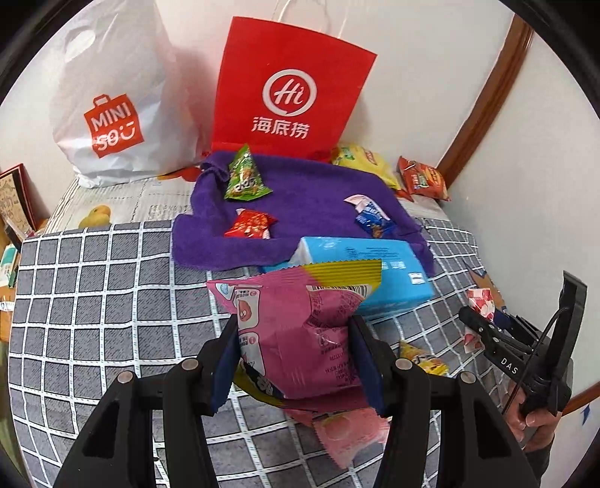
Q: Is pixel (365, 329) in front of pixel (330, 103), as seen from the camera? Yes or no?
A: yes
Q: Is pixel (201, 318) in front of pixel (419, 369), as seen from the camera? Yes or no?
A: no
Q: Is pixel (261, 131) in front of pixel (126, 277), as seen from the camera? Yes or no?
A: no
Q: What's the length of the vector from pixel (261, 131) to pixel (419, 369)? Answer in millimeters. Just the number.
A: 387
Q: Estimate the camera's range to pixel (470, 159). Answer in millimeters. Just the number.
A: 528
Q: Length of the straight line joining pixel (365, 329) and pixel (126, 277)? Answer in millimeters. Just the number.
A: 244
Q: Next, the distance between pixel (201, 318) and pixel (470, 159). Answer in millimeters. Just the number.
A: 813
